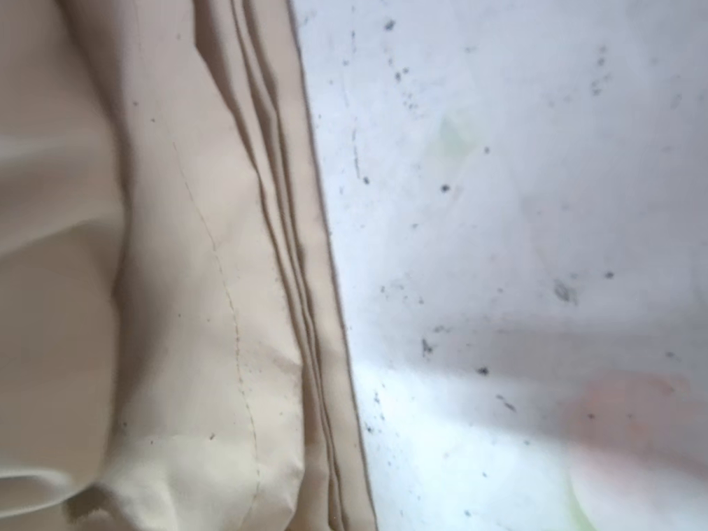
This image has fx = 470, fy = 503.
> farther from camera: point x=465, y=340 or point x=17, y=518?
I'd go with point x=17, y=518.
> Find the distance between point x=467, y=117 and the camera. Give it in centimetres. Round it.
It's roughly 11cm from the lens.
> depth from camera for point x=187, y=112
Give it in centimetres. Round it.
About 14cm.
